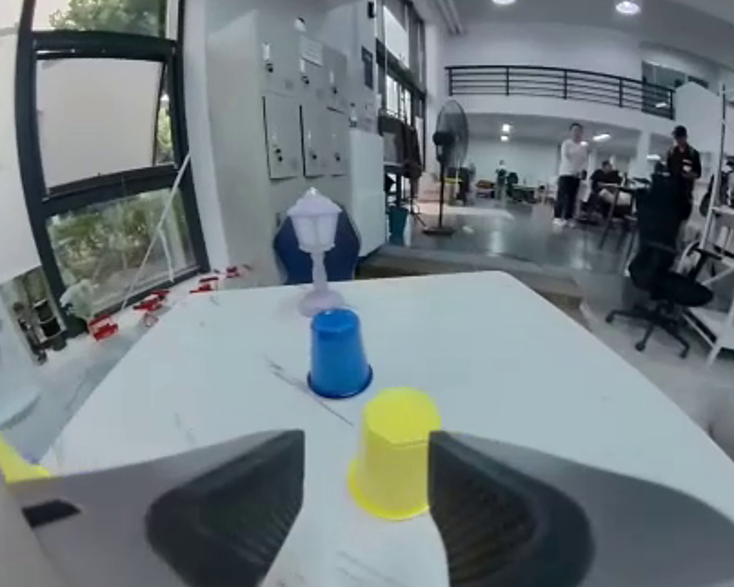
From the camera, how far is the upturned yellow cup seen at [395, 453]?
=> 146 mm.
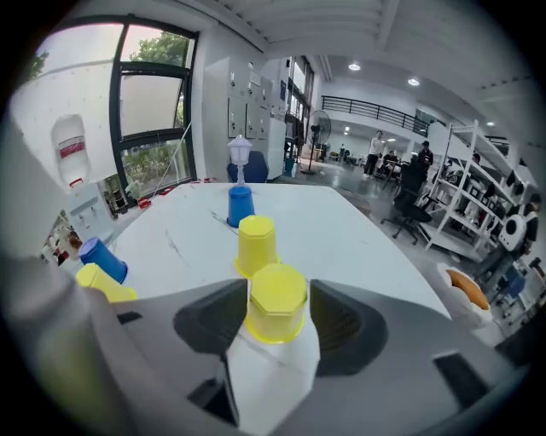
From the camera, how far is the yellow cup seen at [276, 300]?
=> 99 mm.
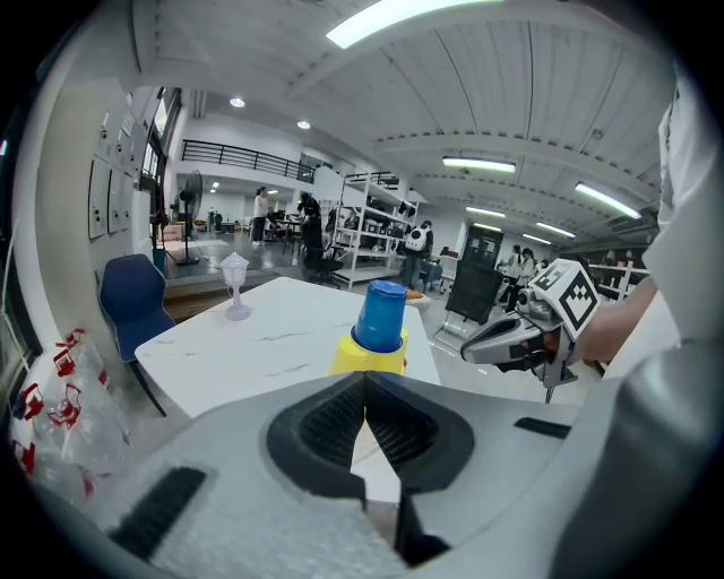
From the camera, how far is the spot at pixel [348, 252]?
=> 3127 mm.
